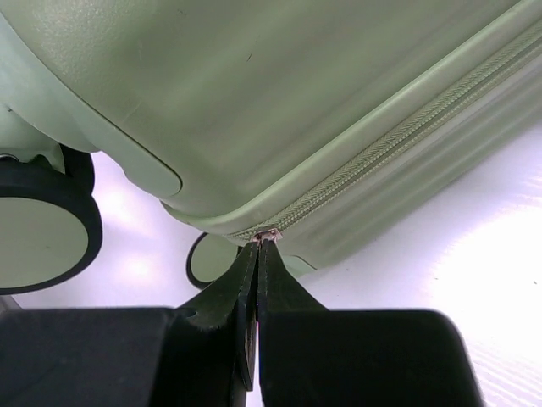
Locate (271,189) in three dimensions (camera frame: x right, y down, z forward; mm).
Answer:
(1, -3, 140)

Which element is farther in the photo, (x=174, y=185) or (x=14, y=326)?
(x=174, y=185)

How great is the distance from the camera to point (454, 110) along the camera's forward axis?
143 millimetres

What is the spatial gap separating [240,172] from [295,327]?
10.1 centimetres

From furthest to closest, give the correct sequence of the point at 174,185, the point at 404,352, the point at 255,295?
the point at 174,185
the point at 255,295
the point at 404,352

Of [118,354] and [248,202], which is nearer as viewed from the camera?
[118,354]

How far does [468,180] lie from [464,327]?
10.9cm

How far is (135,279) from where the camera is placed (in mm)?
337

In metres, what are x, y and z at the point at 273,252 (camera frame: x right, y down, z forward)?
(0.002, 0.021, 0.128)

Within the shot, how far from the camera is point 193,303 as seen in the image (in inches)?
3.29

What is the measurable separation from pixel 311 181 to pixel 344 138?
2.3 cm

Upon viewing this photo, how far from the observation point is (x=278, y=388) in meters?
0.029

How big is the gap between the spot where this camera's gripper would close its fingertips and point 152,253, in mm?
228

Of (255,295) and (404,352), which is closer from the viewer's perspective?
(404,352)

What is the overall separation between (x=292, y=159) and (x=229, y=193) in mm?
29

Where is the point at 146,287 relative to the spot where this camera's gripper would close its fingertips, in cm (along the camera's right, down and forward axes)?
(-11.3, 6.9, 17.7)

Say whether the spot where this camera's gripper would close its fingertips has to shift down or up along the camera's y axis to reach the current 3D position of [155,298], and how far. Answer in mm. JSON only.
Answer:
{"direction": "down", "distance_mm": 76}

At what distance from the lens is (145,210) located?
37.8cm

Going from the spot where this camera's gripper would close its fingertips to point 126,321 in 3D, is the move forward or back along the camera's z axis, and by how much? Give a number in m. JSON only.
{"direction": "back", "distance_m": 0.116}

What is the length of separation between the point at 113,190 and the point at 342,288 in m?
0.311

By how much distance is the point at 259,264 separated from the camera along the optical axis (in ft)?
0.375

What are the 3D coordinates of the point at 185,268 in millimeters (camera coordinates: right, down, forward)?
(-77, 67, 317)

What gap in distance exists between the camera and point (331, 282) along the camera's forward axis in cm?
25.8

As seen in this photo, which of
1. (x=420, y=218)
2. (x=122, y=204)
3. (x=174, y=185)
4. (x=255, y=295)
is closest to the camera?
(x=255, y=295)

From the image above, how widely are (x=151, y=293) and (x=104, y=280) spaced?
7.0 centimetres

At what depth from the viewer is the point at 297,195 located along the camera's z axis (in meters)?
0.146

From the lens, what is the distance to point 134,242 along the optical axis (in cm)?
36.2
